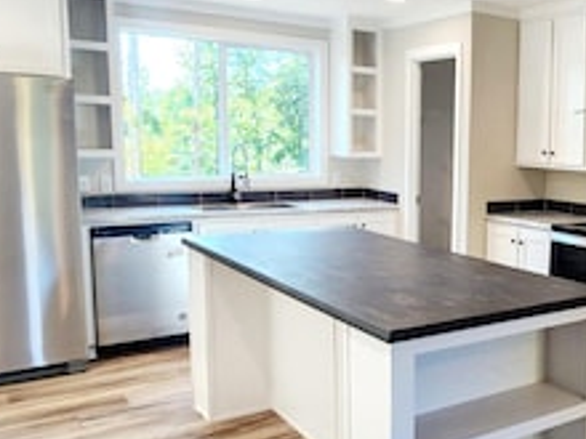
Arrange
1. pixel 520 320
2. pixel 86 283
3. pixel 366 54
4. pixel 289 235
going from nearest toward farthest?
pixel 520 320 → pixel 289 235 → pixel 86 283 → pixel 366 54

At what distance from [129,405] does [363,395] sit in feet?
7.22

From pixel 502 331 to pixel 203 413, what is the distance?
2.07 meters

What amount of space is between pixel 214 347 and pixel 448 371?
1.60 meters

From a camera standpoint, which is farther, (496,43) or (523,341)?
(496,43)

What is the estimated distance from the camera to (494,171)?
4.91 m

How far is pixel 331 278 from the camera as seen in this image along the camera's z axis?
2696 mm

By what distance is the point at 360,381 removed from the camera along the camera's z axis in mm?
2204

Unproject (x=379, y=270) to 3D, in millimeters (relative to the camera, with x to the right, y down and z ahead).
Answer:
(335, 192, 2822)

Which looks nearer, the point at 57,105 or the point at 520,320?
the point at 520,320

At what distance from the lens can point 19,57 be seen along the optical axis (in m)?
4.54

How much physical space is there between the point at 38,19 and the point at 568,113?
303 centimetres

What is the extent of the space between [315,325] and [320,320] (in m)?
0.09

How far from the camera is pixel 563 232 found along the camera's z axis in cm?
412

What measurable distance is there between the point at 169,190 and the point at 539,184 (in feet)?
8.47

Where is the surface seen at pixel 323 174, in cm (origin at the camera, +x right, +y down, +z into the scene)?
(28, -35, 601)

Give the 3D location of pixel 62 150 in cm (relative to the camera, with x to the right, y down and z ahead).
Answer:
(-115, -37, 448)

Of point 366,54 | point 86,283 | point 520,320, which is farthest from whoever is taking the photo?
point 366,54

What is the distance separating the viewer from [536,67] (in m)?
4.68

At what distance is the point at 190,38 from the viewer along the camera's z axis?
18.1 feet

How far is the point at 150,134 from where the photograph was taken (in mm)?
5525

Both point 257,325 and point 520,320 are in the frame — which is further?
point 257,325

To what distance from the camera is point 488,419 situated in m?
2.33
